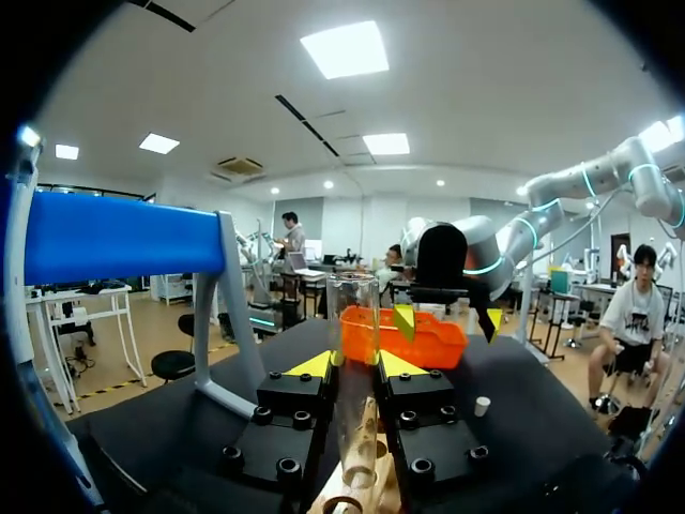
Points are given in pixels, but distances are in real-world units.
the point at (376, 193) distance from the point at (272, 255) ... 3.17 m
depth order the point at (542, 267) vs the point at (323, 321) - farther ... the point at (542, 267)
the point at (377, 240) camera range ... 5.35 m
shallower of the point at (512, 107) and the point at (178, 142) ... the point at (512, 107)
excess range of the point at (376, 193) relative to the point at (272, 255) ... 2.10 m
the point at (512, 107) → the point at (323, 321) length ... 2.70 m
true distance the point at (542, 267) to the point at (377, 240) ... 4.31 m
